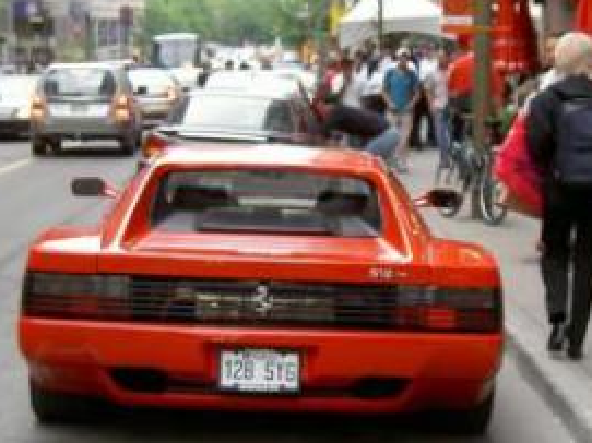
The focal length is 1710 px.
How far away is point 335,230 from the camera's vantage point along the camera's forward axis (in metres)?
8.22

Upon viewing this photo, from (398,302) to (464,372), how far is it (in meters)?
0.42

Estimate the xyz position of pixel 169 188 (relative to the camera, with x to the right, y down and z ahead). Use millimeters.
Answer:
(-637, -165, 8611)

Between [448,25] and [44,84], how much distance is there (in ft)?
42.6

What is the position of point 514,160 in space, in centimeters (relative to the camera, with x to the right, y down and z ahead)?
(123, -34, 969)

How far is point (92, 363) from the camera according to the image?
739 centimetres

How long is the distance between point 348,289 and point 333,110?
10974 mm

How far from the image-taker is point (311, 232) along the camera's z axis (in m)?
8.13

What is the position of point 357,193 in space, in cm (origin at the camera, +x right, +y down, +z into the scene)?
(30, -14, 851)

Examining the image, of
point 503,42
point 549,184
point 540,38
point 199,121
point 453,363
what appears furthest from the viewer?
point 540,38

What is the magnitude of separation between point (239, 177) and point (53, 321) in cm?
215

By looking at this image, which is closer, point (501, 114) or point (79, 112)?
point (501, 114)

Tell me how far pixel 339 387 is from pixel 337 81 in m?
21.5

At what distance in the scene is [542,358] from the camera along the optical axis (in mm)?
9497

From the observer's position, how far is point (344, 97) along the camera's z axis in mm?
27267

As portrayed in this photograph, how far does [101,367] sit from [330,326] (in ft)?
3.31

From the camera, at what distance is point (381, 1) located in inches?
1484

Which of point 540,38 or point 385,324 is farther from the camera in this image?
point 540,38

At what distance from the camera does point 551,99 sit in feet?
31.3

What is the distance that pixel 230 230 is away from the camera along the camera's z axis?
816 centimetres

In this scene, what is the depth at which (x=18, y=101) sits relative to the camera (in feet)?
127

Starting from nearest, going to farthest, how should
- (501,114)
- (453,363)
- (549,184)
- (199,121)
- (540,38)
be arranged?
(453,363), (549,184), (199,121), (501,114), (540,38)

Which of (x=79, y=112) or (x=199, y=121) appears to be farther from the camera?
(x=79, y=112)
